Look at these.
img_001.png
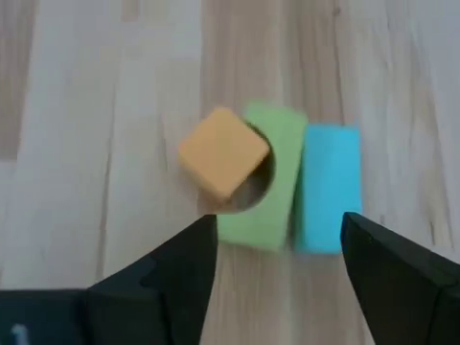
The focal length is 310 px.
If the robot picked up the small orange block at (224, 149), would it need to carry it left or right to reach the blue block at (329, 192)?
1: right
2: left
1: right
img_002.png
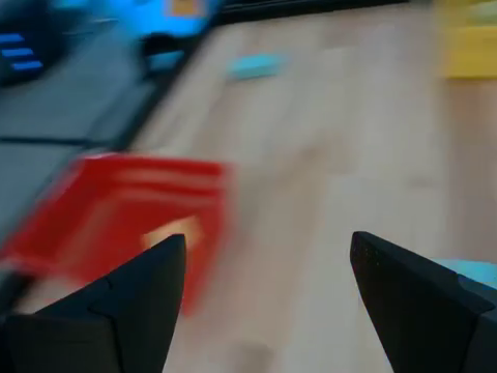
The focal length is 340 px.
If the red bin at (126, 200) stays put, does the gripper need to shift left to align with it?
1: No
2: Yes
2: Yes
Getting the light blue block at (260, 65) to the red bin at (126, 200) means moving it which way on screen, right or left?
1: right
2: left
2: left
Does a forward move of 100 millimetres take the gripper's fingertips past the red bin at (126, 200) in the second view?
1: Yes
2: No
2: No
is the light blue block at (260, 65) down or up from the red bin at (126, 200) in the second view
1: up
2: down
1: up
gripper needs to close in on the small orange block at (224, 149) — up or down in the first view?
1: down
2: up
2: up
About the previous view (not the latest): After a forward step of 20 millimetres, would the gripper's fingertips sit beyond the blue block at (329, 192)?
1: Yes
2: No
2: No
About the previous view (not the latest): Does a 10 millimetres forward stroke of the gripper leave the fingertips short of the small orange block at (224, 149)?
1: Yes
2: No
1: Yes
